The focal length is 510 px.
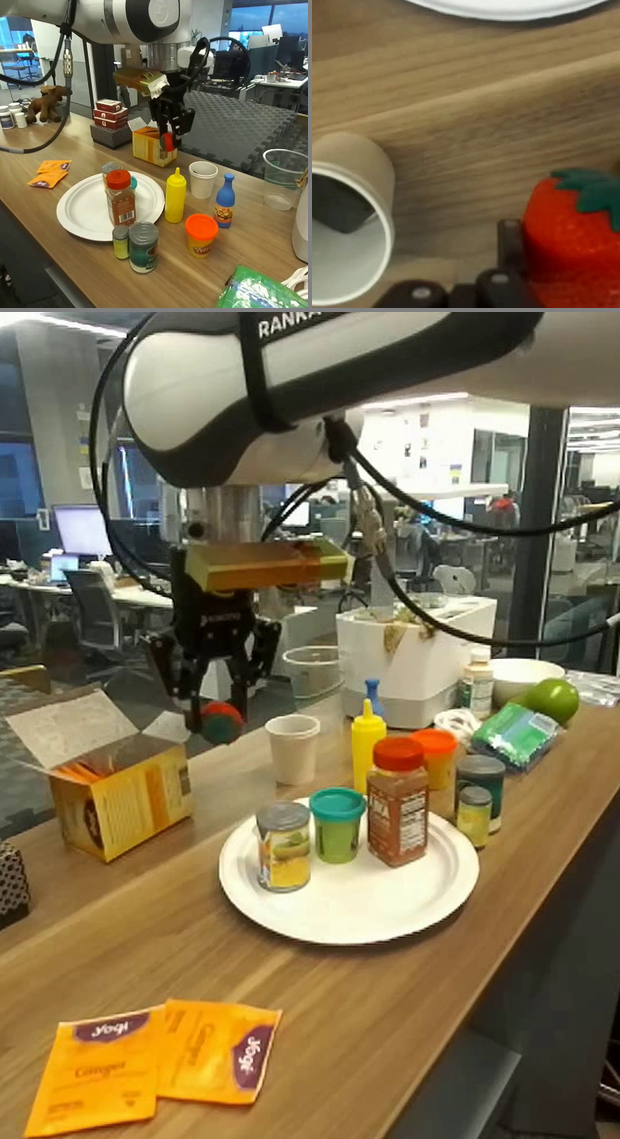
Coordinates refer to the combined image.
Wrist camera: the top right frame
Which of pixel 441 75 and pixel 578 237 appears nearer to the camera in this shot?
pixel 578 237

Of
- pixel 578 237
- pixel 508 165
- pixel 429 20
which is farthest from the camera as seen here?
pixel 508 165

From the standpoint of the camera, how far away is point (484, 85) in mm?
242

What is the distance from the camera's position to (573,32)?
0.233 meters

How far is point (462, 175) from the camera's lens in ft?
0.848

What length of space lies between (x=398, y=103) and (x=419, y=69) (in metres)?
0.019

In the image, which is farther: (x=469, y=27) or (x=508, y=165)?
(x=508, y=165)

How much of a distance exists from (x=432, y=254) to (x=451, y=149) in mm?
61

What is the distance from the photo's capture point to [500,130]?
249 millimetres

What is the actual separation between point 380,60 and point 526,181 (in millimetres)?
91

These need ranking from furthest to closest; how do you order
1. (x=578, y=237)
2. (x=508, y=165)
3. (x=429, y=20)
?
1. (x=508, y=165)
2. (x=429, y=20)
3. (x=578, y=237)

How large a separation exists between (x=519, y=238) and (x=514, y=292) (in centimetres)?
3.3

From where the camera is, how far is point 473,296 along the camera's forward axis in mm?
123

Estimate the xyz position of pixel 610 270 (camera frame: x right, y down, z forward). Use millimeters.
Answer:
(41, 33, 141)

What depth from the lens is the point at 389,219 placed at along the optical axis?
7.81 inches

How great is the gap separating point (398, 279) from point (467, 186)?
67 millimetres

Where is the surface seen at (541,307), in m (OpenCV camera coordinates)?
(0.016, 0.033, 0.108)

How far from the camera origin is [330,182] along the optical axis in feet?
0.784

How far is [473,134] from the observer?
0.251m

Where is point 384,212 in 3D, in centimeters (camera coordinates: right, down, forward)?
(-3.0, 2.2, 19.5)

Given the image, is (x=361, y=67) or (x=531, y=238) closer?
(x=531, y=238)

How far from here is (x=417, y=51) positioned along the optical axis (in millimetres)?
237

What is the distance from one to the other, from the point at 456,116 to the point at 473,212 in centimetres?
5.2
